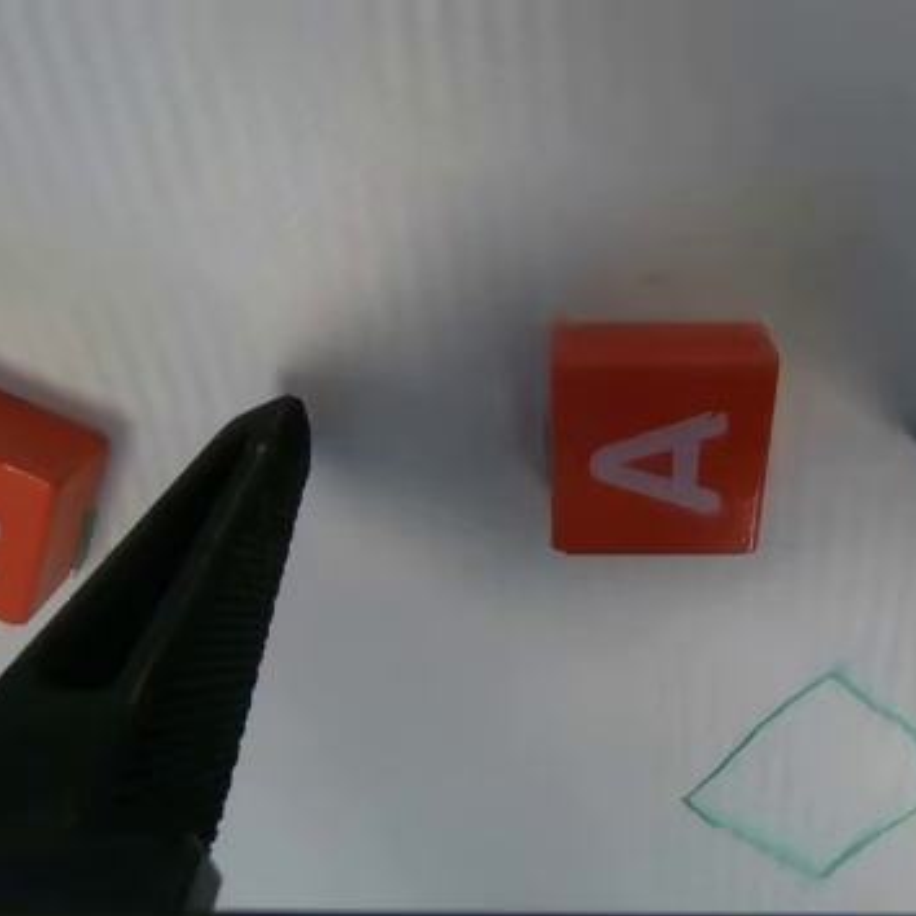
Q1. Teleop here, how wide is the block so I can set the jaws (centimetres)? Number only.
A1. 2.8

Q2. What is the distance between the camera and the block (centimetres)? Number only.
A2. 10.8

